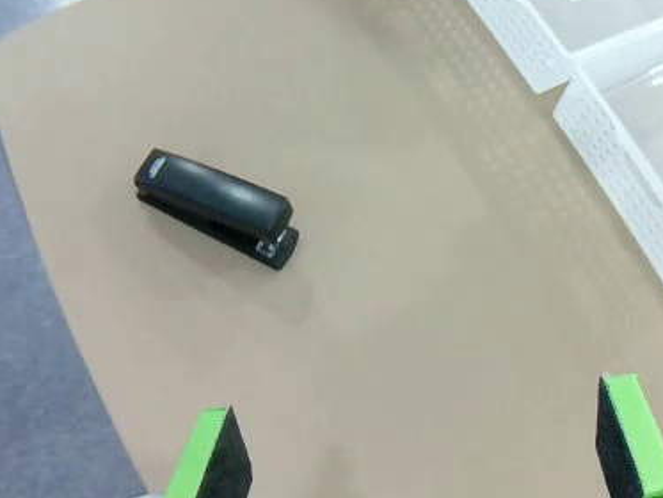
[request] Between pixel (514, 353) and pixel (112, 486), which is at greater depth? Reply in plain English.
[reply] It's pixel (112, 486).
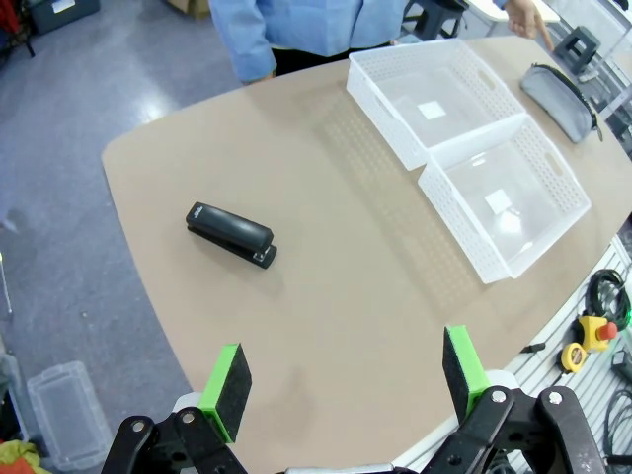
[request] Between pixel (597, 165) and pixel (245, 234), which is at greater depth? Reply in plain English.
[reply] It's pixel (597, 165).
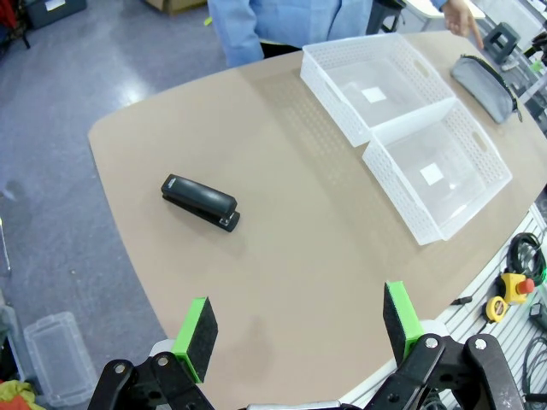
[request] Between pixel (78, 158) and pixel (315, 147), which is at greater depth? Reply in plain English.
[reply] It's pixel (78, 158).
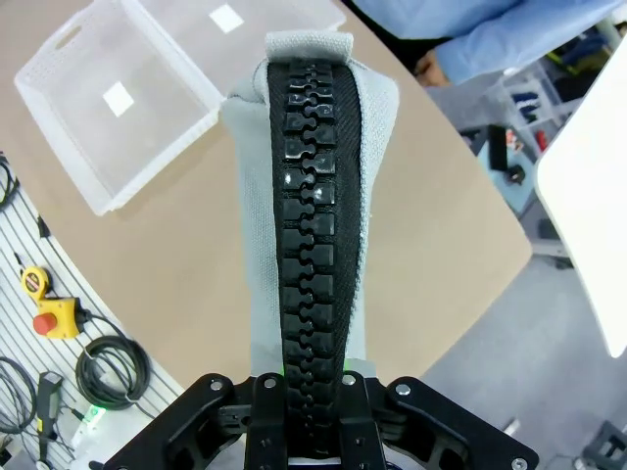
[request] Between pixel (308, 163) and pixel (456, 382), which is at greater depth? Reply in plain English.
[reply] It's pixel (456, 382).
